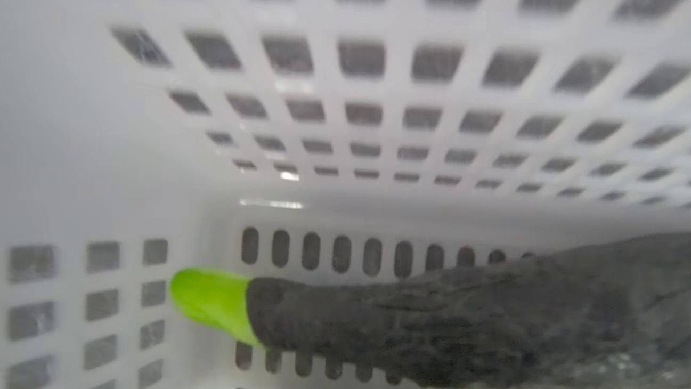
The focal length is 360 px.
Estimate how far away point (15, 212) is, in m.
0.06
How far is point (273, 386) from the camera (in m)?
0.11
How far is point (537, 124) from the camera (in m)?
0.06
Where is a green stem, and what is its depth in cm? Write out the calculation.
Pixel: (214, 299)
Edge pixels: (212, 325), (235, 275)
Size in pixels = sqrt((235 - 212)^2 + (325 - 275)^2) = 55 px
Physical size ≈ 1.4 cm
Depth = focal length * physical size / size in pixels = 360 * 1.4 / 55 = 9.2 cm
